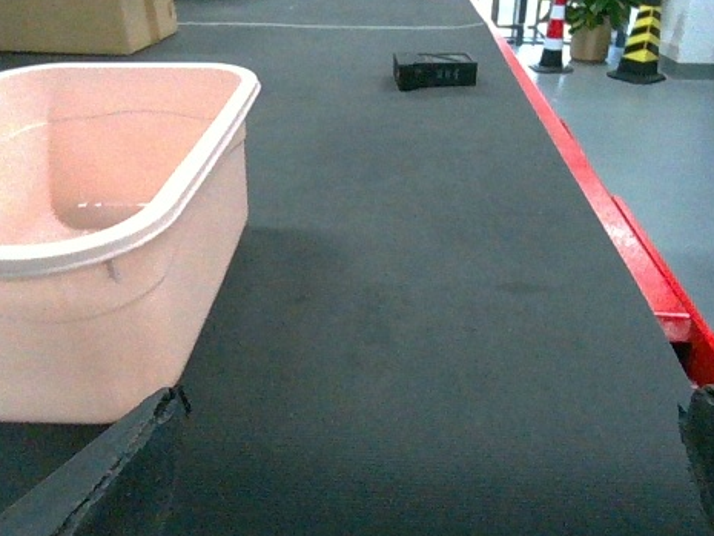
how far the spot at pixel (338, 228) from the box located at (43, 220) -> ~27.4cm.
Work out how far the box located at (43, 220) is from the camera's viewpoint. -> ~58.0cm.
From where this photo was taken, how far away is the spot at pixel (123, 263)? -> ~30.8cm.
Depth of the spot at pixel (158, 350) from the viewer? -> ~36.9cm.
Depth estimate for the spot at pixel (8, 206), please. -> ~53.7cm.
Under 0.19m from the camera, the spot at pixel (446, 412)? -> No.
